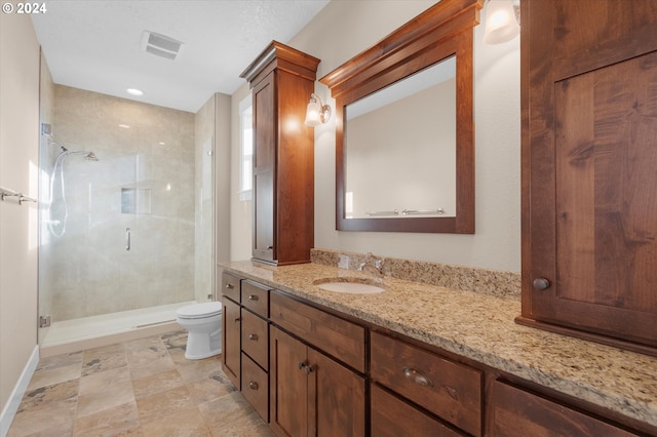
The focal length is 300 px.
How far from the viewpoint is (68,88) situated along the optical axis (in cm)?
338

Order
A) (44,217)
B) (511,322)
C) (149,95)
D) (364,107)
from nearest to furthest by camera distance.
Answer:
(511,322) → (364,107) → (44,217) → (149,95)

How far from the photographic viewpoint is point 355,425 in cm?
104

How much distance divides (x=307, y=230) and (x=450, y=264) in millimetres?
1115

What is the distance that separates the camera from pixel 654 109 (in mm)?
646

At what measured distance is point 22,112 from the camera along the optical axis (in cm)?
211

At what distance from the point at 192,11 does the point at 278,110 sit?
37.7 inches

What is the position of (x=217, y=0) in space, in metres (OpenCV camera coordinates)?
(-0.76, -1.49, 2.05)

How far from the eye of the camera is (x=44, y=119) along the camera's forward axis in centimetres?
282

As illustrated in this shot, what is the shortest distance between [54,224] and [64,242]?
0.23 m

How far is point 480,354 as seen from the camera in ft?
2.28

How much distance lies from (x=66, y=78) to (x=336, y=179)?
329cm

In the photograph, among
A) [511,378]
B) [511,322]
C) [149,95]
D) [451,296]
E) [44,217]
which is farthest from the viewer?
[149,95]

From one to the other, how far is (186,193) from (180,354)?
222 centimetres

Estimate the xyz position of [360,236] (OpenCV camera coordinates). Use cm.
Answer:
(20, 11, 187)

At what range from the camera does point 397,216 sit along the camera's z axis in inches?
63.9

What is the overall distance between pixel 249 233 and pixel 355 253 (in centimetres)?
155

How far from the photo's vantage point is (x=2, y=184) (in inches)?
67.2

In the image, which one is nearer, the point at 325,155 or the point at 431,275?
the point at 431,275

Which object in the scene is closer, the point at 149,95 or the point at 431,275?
the point at 431,275

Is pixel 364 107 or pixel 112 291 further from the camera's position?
pixel 112 291

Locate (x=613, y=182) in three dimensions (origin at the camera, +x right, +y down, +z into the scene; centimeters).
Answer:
(66, -8, 69)

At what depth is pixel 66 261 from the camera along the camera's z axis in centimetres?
340
